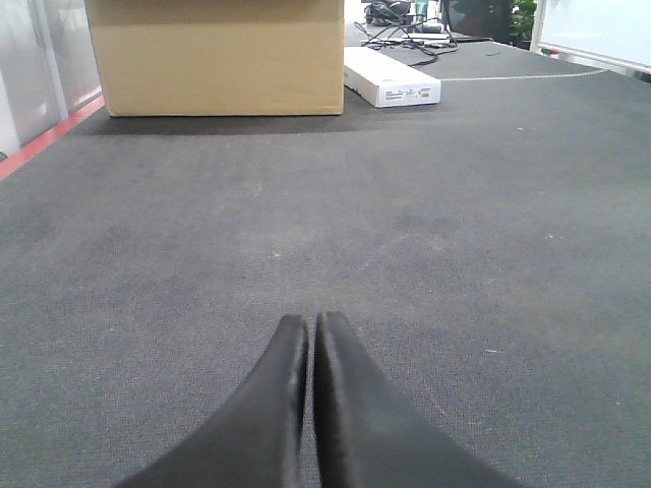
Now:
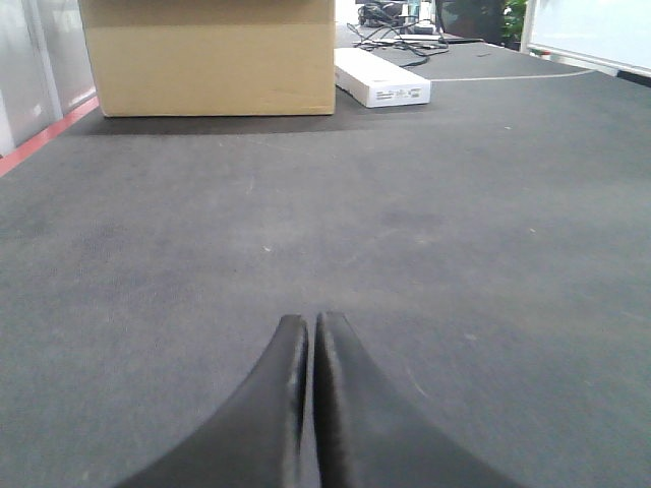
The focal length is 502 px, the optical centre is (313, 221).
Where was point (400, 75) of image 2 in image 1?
[409, 75]
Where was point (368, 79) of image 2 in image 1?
[377, 79]
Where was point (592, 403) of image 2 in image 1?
[622, 424]
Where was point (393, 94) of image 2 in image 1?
[402, 93]
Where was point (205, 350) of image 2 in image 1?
[214, 363]
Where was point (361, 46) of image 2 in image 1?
[369, 45]
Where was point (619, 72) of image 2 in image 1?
[634, 72]
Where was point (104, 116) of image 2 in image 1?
[110, 115]
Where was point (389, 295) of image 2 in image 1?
[404, 305]
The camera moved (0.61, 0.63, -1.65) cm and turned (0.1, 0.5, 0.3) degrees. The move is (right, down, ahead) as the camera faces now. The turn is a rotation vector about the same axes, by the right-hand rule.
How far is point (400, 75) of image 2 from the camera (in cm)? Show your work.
Same point in image 1: (409, 75)
Lens distortion: small
Without the rotation = (409, 75) rotated by (-0.1, -0.5, -0.3) degrees = (404, 76)
Parallax in x = 404 − 400 = 4 px, too small to triangulate
Estimated depth ≈ 110.9 cm
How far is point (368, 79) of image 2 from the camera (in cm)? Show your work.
Same point in image 1: (377, 79)
Lens distortion: small
Without the rotation = (377, 79) rotated by (-0.1, -0.5, -0.3) degrees = (372, 80)
Parallax in x = 372 − 368 = 4 px, too small to triangulate
Estimated depth ≈ 107.8 cm
